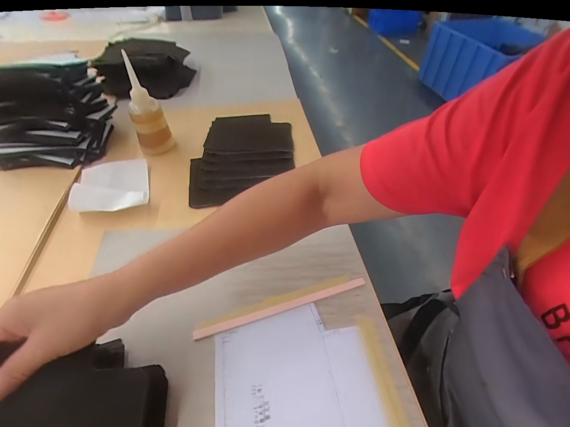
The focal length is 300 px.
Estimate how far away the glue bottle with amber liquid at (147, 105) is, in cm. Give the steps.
Edges: (121, 48), (163, 154)
Actual span ≈ 20.9 cm
Apparent span = √((163 - 121)² + (154 - 48)²) = 114 px
Depth = focal length · actual span / apparent span = 300 · 20.9 / 114 = 55.0 cm
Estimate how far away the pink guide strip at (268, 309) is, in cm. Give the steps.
Edges: (192, 334), (362, 278)
Actual span ≈ 21.9 cm
Apparent span = √((362 - 192)² + (334 - 278)²) = 179 px
Depth = focal length · actual span / apparent span = 300 · 21.9 / 179 = 36.7 cm
